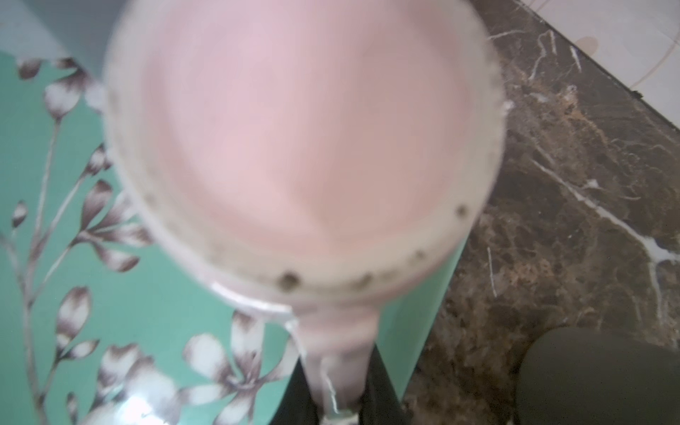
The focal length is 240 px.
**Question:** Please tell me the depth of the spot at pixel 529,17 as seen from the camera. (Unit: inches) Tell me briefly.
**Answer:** Somewhere near 7.3 inches.

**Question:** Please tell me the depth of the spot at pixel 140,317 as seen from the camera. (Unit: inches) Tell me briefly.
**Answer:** Approximately 4.4 inches.

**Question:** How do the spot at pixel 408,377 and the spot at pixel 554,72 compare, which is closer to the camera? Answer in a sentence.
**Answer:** It's the spot at pixel 408,377.

